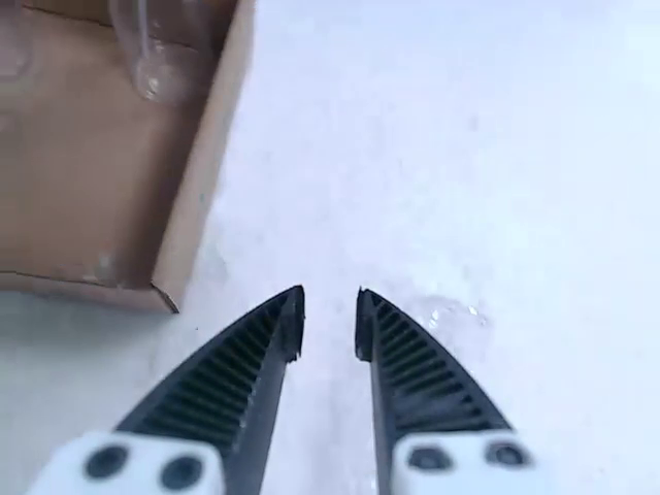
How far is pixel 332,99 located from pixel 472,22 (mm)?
132mm
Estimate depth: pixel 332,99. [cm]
29.1cm
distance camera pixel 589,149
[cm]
31.6cm
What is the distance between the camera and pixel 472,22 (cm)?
33.9cm
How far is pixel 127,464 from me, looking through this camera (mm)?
71mm
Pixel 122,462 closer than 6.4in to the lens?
yes
